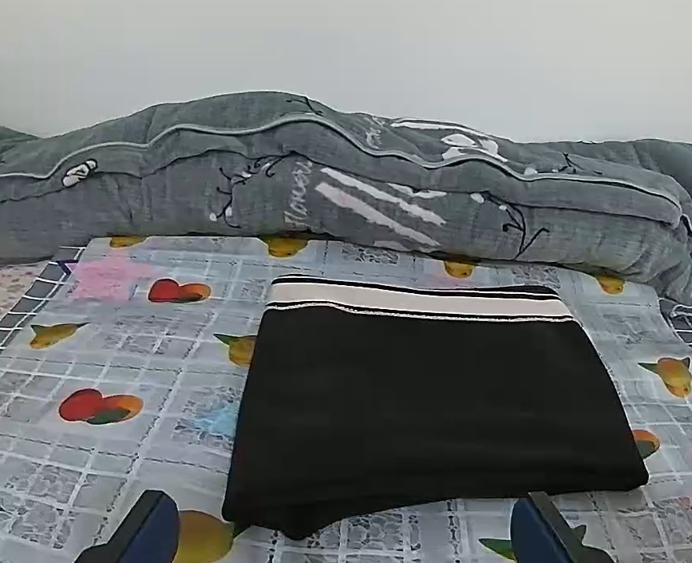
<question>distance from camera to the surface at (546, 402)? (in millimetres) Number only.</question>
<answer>390</answer>
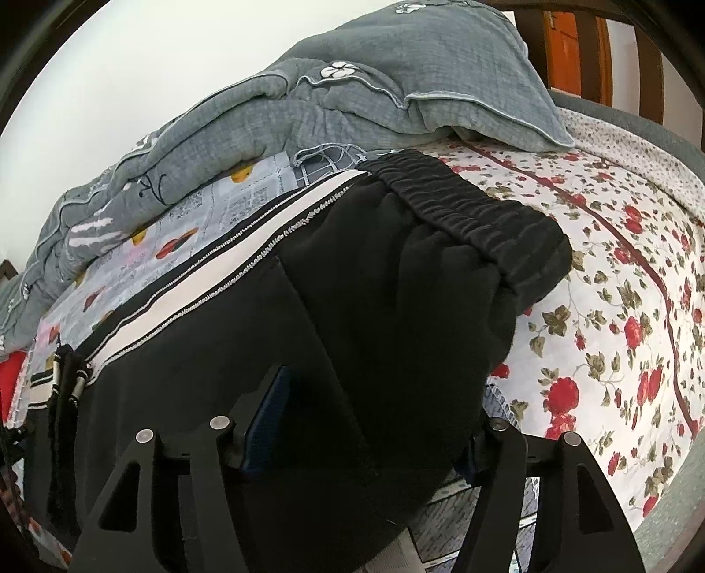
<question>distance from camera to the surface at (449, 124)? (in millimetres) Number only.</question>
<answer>268</answer>
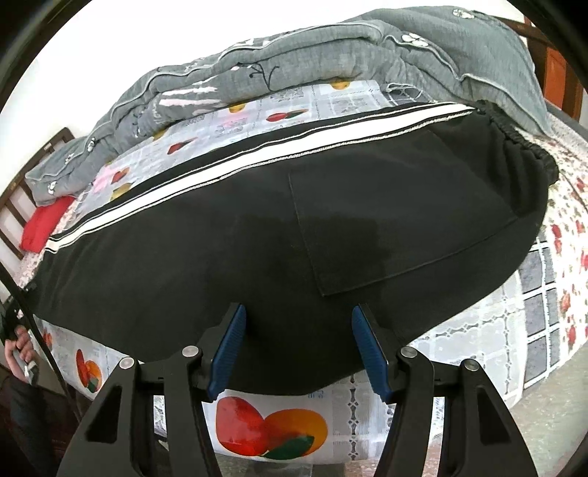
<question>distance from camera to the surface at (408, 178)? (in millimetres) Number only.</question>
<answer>171</answer>
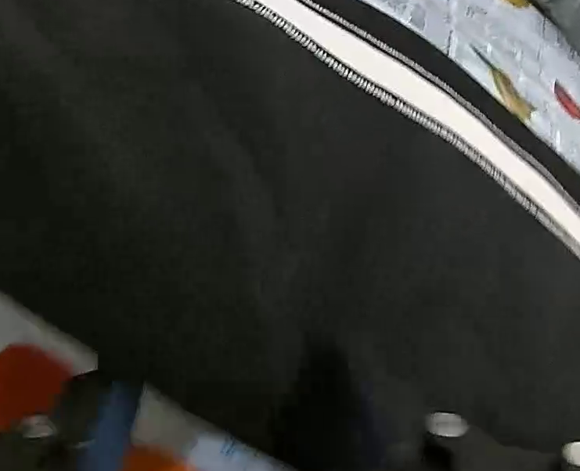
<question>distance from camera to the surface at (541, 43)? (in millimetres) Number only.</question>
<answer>460</answer>
